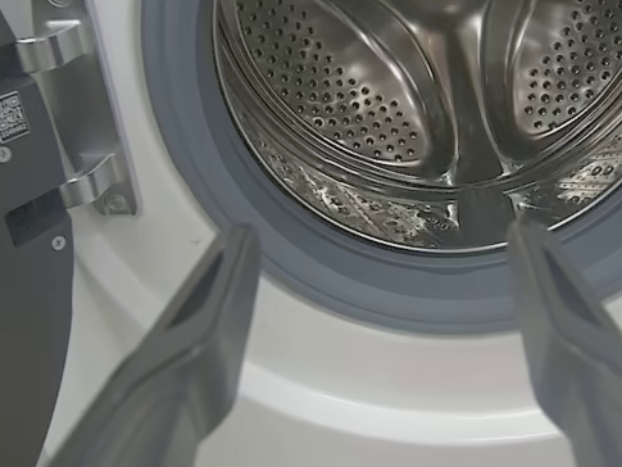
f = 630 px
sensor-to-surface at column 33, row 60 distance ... 32.4 cm
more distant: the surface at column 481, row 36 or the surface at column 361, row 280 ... the surface at column 481, row 36
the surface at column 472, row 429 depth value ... 44.3 cm
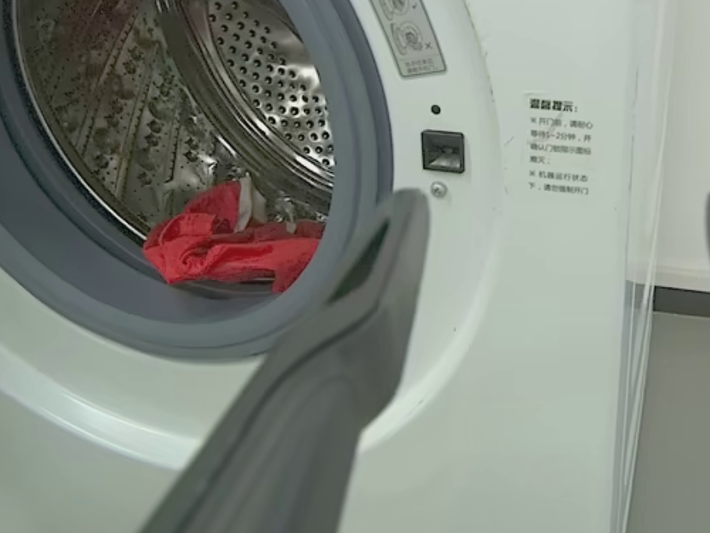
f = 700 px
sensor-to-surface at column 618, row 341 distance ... 35.6 cm
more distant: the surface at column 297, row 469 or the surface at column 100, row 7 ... the surface at column 100, row 7
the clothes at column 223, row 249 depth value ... 52.7 cm
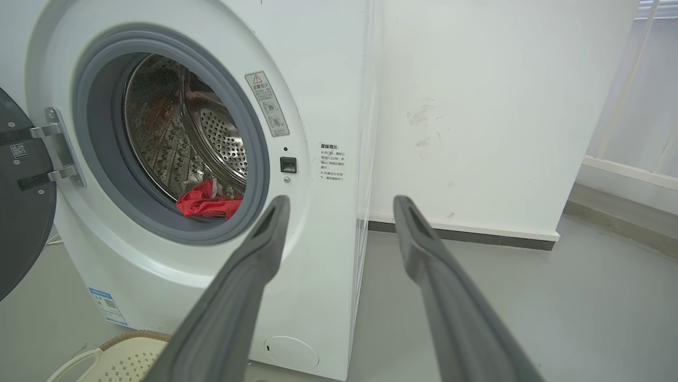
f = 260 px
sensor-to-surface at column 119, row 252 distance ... 49.8 cm
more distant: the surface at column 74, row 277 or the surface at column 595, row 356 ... the surface at column 74, row 277
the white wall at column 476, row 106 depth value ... 80.9 cm
